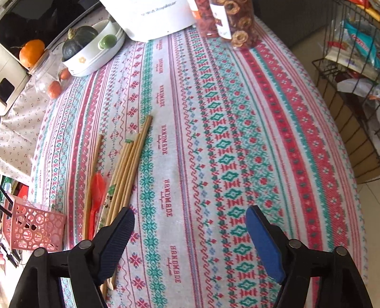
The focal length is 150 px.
**Question:** dist the small red spoon at [96, 192] to point [329, 182]?
(A) 38.4cm
(B) 54.1cm
(C) 76.3cm
(D) 27.2cm
**Answer:** D

**Question:** How much extra distance from the camera does the small red spoon at [96, 192] have compared with point [329, 182]?
(A) 7.9cm
(B) 4.1cm
(C) 15.3cm
(D) 29.5cm
**Answer:** A

**Question:** From the camera's point of view, is point [285, 194] or point [176, 169] farther away?
(A) point [285, 194]
(B) point [176, 169]
**Answer:** B

**Question:** What's the range from the camera to point [267, 244]?
(A) 13.2cm
(B) 7.6cm
**Answer:** B

**Question:** How far are point [257, 30] and point [217, 93] from each other?
(A) 57.5cm
(B) 106.2cm
(C) 16.9cm
(D) 31.1cm
**Answer:** C

